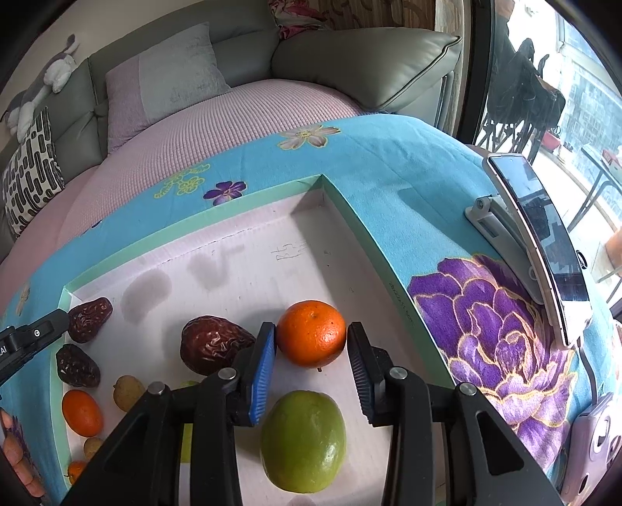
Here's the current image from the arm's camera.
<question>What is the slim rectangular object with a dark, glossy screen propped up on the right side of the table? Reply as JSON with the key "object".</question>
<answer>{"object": "smartphone"}</answer>
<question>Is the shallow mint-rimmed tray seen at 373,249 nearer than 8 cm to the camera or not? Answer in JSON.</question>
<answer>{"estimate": false}</answer>
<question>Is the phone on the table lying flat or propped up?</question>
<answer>The phone is propped up on a stand.</answer>
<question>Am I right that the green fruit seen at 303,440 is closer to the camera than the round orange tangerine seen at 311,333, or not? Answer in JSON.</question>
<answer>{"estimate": true}</answer>
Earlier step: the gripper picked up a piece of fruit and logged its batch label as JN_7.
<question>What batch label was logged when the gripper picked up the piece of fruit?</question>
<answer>JN_7</answer>
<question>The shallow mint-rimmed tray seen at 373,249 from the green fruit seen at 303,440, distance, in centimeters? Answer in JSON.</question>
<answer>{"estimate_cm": 10.9}</answer>
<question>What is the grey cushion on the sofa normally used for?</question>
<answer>It is normally used to support someone's back or head while they sit or rest.</answer>
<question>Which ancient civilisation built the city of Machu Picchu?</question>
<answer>The Inca</answer>
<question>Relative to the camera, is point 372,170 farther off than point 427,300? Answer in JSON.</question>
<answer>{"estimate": true}</answer>
